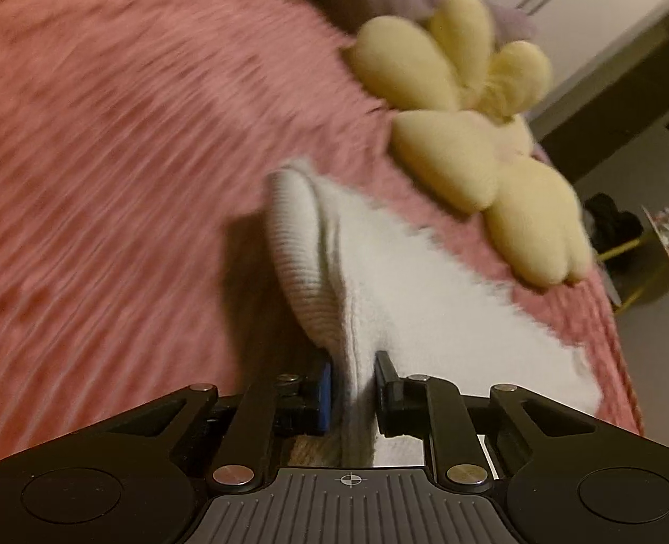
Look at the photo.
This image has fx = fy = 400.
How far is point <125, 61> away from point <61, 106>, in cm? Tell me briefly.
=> roughly 8 cm
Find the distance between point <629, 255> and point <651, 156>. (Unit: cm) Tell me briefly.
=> I'd say 98 cm.
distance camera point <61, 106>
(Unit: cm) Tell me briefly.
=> Roughly 20 cm from the viewpoint.
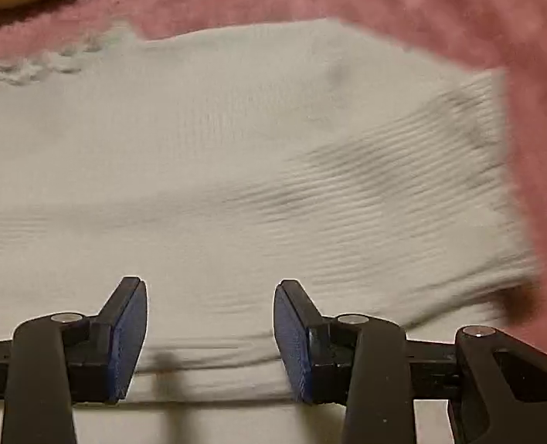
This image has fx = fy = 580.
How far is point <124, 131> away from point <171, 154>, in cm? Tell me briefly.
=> roughly 4 cm
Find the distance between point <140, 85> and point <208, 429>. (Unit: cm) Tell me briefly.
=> I'd say 19 cm.
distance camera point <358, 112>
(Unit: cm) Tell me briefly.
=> Roughly 24 cm from the viewpoint.
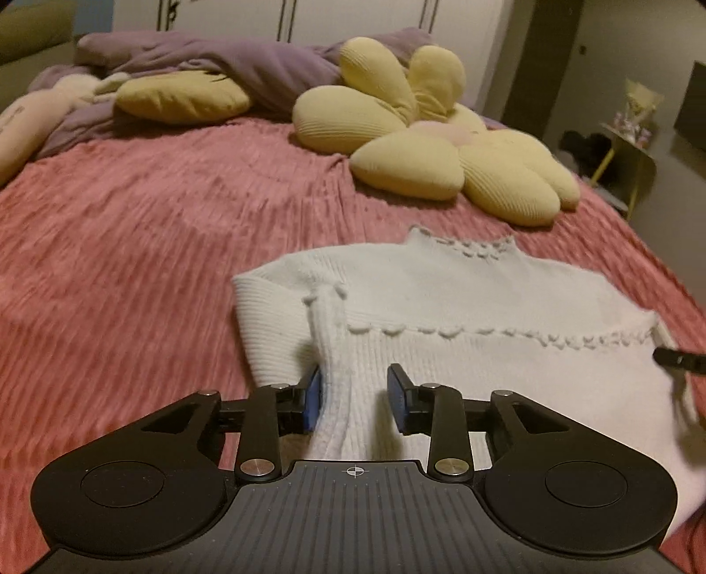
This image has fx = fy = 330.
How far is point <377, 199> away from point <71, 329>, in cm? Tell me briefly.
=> roughly 35 cm
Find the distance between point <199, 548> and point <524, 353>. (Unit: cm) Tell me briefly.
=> I'd say 23 cm.
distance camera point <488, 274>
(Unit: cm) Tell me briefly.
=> Roughly 30 cm from the viewpoint.
